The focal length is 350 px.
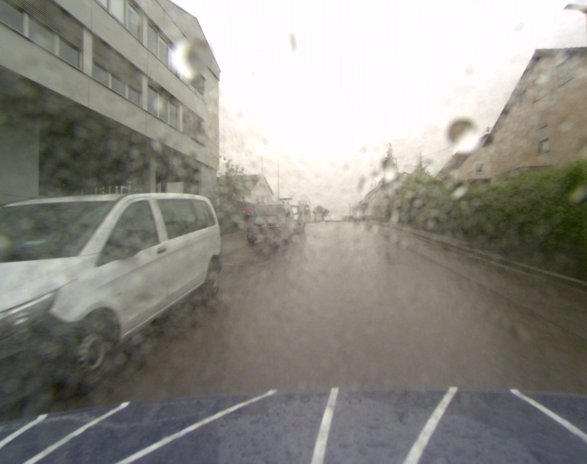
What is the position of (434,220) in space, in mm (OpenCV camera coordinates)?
(8900, -702, 20870)

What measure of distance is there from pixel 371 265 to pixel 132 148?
1829 cm

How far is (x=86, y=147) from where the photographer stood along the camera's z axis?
2208 centimetres

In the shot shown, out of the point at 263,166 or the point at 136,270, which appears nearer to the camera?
the point at 136,270

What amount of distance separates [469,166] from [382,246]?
109ft

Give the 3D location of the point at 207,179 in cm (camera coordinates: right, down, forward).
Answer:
(-655, -419, 2860)

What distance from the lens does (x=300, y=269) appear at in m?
9.88

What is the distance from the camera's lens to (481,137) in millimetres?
42182

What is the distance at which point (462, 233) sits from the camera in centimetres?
1623

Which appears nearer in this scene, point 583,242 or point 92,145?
point 583,242

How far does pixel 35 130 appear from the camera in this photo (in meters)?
16.9

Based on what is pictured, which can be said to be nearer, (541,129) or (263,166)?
(541,129)

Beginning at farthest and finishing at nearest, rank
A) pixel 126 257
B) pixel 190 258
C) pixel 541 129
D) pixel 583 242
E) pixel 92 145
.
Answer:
1. pixel 92 145
2. pixel 541 129
3. pixel 583 242
4. pixel 190 258
5. pixel 126 257

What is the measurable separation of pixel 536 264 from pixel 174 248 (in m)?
10.5

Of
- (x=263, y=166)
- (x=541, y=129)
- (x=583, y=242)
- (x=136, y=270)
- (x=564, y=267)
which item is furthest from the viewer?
(x=263, y=166)

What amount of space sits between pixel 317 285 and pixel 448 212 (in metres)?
12.6

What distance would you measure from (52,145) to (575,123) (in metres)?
26.6

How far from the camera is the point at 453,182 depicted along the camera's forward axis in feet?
137

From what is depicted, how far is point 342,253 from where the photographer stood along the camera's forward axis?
12601 millimetres

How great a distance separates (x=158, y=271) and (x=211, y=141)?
25815mm

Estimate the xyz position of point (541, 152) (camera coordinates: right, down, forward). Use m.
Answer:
(12.53, -4.02, 16.02)

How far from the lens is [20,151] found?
16331 millimetres

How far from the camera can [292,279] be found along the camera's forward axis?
855cm
